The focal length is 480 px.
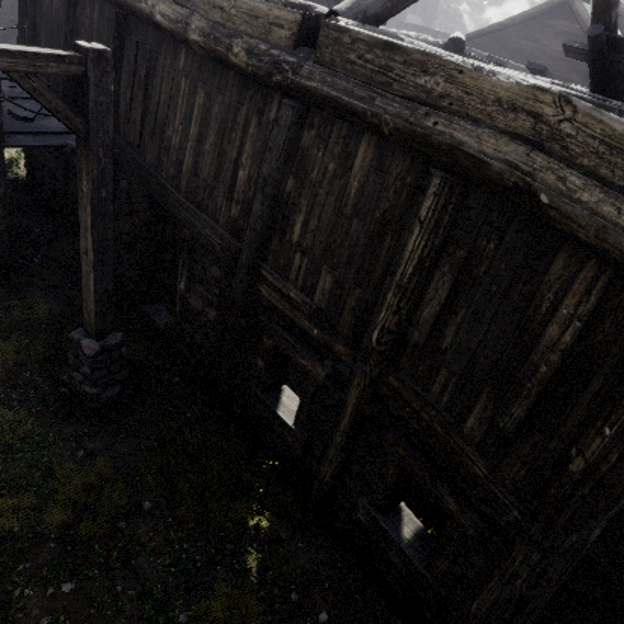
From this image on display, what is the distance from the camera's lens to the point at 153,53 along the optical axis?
8147mm

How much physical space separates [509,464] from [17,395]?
6807 mm

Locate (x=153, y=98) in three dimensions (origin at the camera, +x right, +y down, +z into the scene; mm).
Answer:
(-2648, -3505, 8340)

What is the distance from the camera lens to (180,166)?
7999 millimetres

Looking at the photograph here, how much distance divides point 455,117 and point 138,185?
651cm

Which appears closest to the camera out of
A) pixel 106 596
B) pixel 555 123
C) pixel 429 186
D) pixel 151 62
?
pixel 555 123

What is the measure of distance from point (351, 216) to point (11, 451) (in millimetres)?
5341

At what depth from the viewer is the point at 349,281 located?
18.6ft

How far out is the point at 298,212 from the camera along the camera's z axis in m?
6.10

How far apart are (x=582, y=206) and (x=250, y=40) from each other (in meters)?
4.65

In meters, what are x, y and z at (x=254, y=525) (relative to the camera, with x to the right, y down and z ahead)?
(-0.76, 2.83, 6.18)

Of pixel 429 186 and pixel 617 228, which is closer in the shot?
pixel 617 228

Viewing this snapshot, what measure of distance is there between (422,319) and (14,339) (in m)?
6.85

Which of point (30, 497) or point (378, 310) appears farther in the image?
point (30, 497)

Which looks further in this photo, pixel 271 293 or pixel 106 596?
pixel 271 293

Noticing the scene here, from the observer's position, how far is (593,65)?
33.5 ft

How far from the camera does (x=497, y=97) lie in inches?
165

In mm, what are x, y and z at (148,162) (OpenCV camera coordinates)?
(-2877, -2590, 8720)

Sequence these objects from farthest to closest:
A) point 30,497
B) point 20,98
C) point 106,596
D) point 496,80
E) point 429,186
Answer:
point 20,98, point 30,497, point 106,596, point 429,186, point 496,80

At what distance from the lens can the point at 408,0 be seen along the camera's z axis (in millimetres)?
6210

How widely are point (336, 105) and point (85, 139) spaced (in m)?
2.77

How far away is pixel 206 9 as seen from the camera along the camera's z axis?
22.9ft

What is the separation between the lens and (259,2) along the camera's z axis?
6161mm
